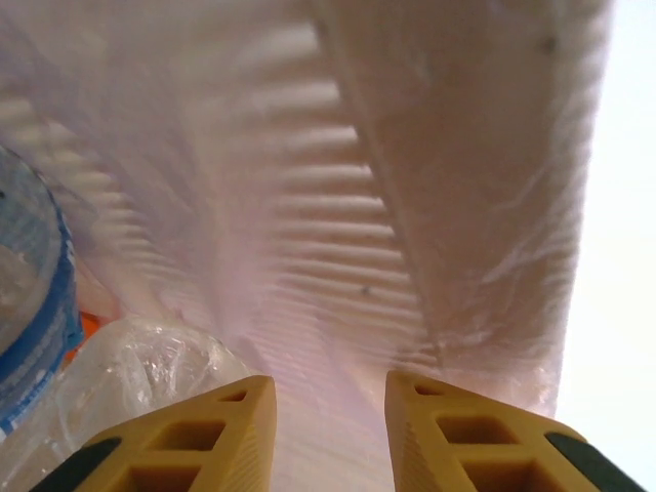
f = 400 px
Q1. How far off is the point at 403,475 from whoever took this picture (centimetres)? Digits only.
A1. 7.6

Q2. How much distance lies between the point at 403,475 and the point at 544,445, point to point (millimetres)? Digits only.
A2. 28

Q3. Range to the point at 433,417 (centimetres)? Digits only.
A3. 6.9

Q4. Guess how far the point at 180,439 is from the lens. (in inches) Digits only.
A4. 2.8

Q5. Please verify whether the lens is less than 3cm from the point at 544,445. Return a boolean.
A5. false

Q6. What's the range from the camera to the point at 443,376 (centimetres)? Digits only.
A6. 9.1

